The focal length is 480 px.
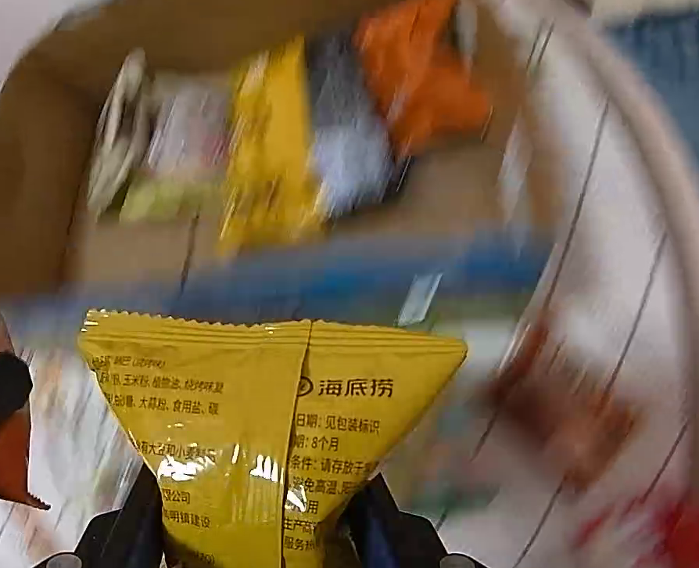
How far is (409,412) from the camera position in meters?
0.090

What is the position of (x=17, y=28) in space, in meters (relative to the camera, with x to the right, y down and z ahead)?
(-0.956, -0.844, 1.088)

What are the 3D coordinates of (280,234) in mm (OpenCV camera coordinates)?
(-44, -32, 312)

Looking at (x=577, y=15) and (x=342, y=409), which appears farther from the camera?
(x=577, y=15)

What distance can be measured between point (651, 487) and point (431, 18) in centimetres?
32.8

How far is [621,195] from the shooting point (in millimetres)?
275

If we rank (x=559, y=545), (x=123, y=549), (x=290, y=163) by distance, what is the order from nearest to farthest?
(x=123, y=549) < (x=559, y=545) < (x=290, y=163)

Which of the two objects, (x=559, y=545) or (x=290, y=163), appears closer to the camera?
(x=559, y=545)

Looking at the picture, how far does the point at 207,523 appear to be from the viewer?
0.083 meters

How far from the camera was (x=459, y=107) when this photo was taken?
298 millimetres

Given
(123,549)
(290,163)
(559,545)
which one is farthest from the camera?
(290,163)

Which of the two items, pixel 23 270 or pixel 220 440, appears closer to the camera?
pixel 220 440

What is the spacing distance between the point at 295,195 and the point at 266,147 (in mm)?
46

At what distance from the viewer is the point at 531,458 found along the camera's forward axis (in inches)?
9.41

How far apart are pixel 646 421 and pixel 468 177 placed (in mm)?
184

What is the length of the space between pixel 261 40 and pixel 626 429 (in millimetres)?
385

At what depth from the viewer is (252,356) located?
9.3 centimetres

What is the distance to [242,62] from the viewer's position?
38.5 centimetres

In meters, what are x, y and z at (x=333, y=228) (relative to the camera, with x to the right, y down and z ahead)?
(-0.010, -0.036, 0.311)

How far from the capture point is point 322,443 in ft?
0.285

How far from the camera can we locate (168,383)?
92 mm

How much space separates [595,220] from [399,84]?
0.152m

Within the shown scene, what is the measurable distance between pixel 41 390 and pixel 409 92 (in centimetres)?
33.7
